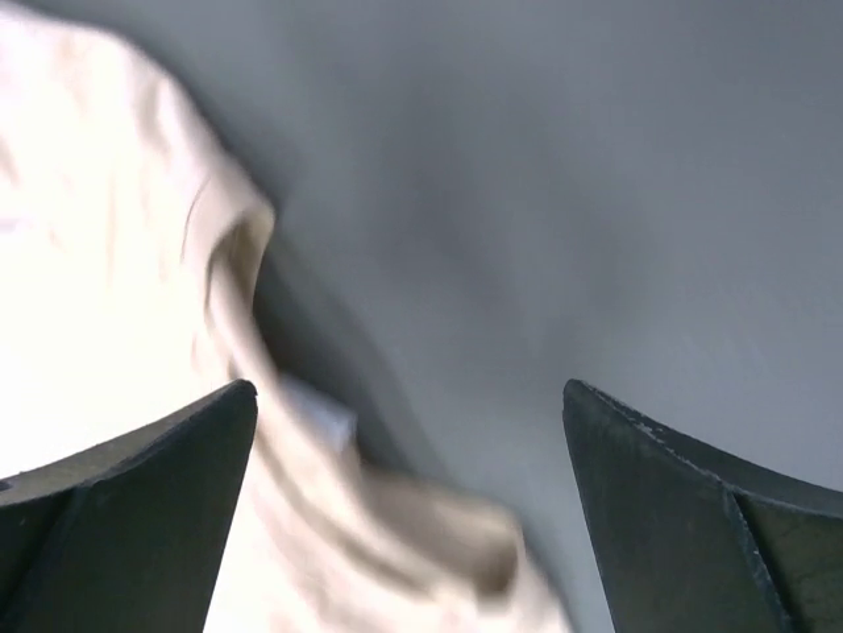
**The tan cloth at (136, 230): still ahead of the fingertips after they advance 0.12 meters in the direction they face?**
no

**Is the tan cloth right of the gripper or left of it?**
left

